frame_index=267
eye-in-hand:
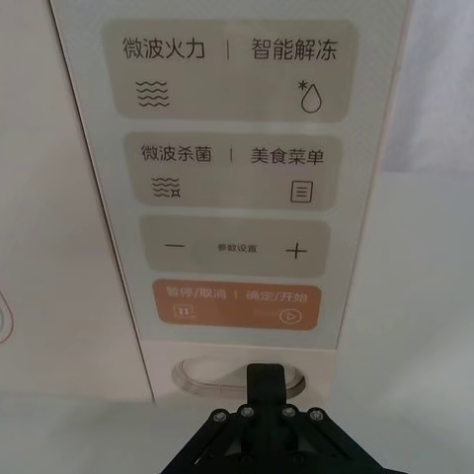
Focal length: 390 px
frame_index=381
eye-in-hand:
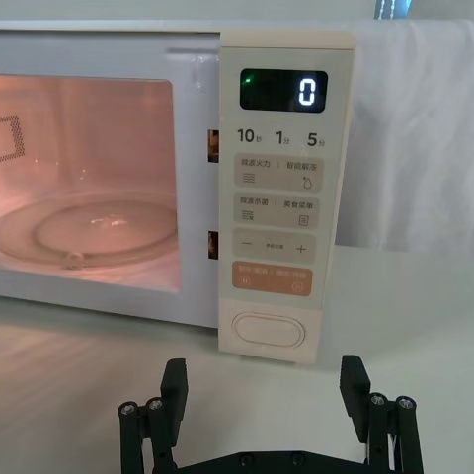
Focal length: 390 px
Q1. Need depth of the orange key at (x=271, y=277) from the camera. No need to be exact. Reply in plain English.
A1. 29 centimeters or so.

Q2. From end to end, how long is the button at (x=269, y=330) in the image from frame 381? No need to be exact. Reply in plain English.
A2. Around 6 centimeters, longest side.

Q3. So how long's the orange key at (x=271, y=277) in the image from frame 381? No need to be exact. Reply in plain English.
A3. I'd put the orange key at (x=271, y=277) in the image from frame 381 at 6 centimeters.

